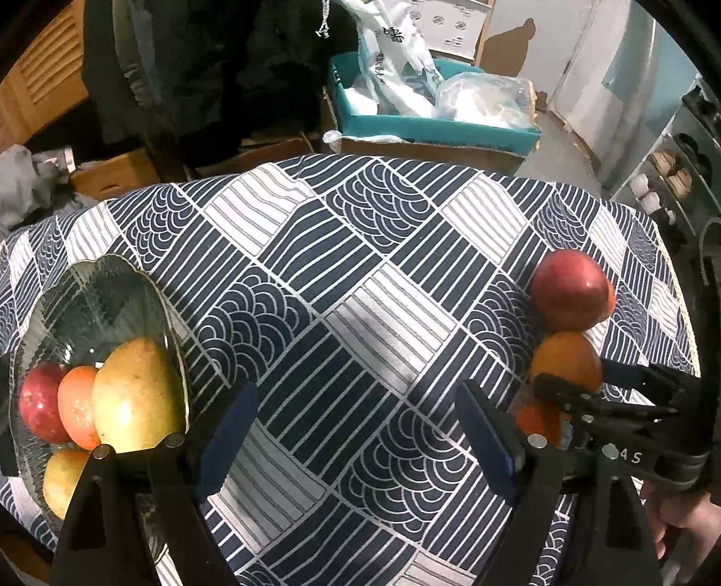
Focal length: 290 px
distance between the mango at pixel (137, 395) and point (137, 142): 69.0 cm
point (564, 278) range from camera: 17.2 cm
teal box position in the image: (432, 128)
